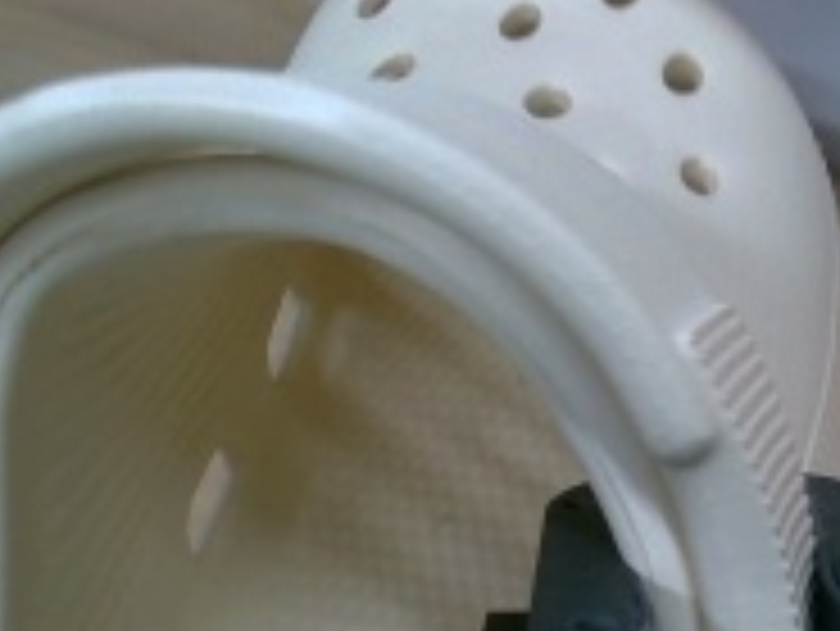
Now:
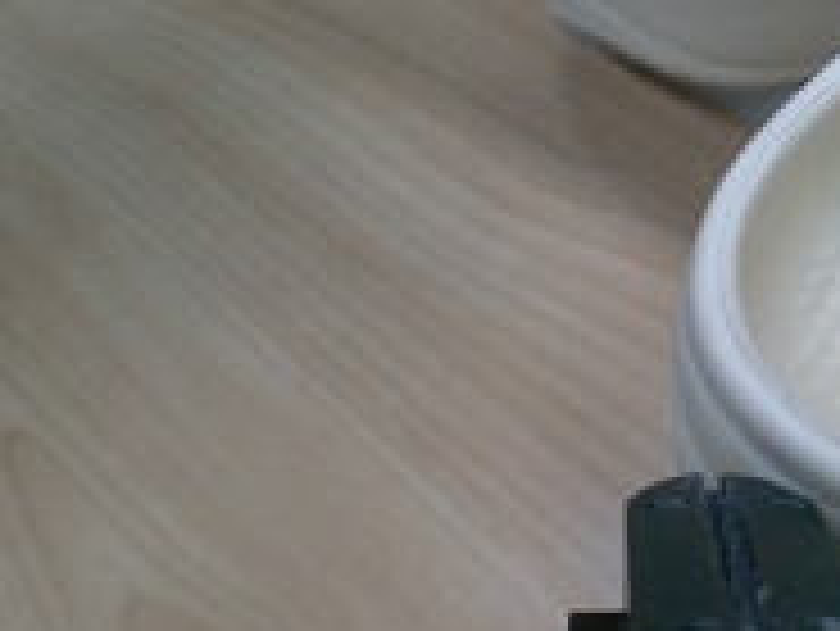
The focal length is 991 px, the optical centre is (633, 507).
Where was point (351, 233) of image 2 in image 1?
hidden
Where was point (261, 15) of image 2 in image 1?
[60, 38]
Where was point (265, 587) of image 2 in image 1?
hidden
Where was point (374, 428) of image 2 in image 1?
hidden
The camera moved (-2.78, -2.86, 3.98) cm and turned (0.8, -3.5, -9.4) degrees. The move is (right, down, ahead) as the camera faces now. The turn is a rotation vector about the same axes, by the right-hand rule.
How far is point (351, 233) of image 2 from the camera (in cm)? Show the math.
Match in image 1: hidden, so can't triangulate
Estimated depth: about 21.9 cm
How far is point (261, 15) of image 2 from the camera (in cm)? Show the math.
Match in image 1: (60, 38)
Lens distortion: small
With the camera's turn undone = (60, 38) rotated by (-0.8, 3.5, 9.4) degrees = (220, -11)
Shift in x = 220 - 261 = -41 px
Pixels from centre = 220 - 633 = -413 px
Depth = (focal length * move right - pixels from centre * move ahead) / shift = (991 * (-2.78) - (-413) * 3.98) / (-41) = (-2754.98 - (-1643.74)) / (-41) = -1111.24 / (-41) = 27.1 cm
